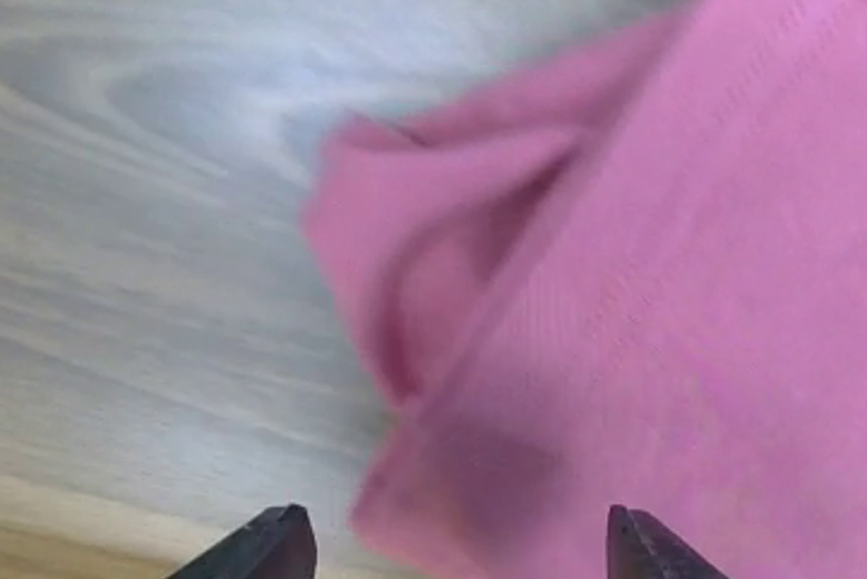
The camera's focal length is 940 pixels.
### Is the gripper pointing at the cloth @ column 848, row 267 tightly enough, meaning within 5 cm? True or false?
False

### What advance is still needed to bring the fingertips level with the cloth @ column 848, row 267 (centimetres)? Roughly is fine.
Approximately 5 cm

